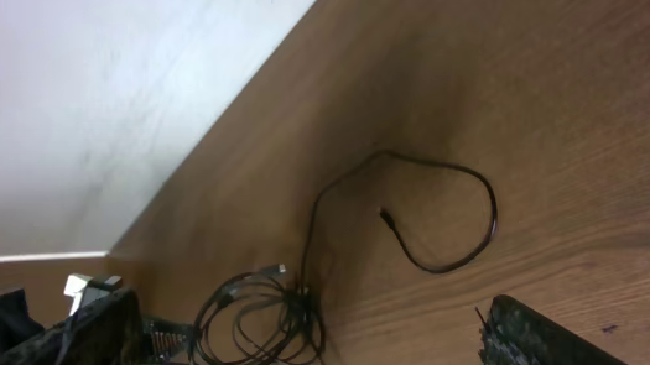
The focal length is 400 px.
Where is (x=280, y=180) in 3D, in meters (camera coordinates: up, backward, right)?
(0.004, -0.568, -0.063)

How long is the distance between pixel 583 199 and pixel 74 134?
70.6cm

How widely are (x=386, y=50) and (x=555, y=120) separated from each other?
0.20 metres

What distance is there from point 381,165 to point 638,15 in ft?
0.80

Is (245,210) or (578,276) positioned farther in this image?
(245,210)

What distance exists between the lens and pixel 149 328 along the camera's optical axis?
451 millimetres

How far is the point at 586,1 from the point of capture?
30.0 centimetres

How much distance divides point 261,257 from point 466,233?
12.58 inches

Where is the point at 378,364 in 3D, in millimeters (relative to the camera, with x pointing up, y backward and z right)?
(-186, -420, 54)

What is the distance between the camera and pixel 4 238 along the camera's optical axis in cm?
90.1

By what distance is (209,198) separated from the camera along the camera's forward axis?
71.9cm

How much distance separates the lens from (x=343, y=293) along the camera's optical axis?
462mm

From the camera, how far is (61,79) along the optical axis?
1.776 feet

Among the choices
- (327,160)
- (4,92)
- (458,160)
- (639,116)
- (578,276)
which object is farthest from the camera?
(4,92)

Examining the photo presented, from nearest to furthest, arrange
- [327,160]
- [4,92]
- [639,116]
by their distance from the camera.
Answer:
1. [639,116]
2. [327,160]
3. [4,92]

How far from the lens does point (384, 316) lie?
41.9 centimetres

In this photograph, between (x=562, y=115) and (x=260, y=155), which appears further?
(x=260, y=155)

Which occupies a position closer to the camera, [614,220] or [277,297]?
[614,220]

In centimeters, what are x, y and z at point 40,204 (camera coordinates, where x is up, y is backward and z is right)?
(-4.6, -81.8, -59.1)

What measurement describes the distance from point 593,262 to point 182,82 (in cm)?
56.7

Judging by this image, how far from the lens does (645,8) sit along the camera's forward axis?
0.27m

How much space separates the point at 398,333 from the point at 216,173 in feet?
1.44

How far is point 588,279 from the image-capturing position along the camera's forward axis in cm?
28.9
